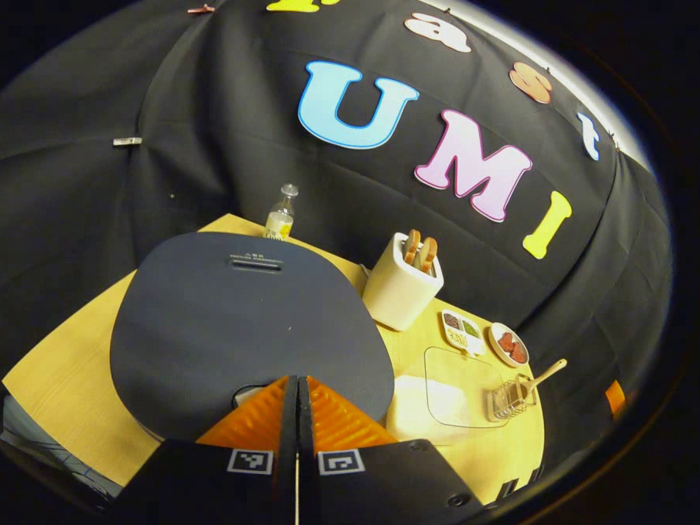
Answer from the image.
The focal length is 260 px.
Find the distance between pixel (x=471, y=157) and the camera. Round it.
65 centimeters
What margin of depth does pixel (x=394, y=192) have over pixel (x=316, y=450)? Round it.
65 centimeters
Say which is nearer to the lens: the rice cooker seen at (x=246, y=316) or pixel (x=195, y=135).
the rice cooker seen at (x=246, y=316)
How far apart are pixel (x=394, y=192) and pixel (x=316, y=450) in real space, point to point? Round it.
74 centimeters
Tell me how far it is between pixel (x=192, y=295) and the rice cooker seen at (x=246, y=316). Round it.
5 centimeters
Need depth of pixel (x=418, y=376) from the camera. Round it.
41 centimeters
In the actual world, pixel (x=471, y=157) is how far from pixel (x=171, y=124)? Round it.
97 centimeters
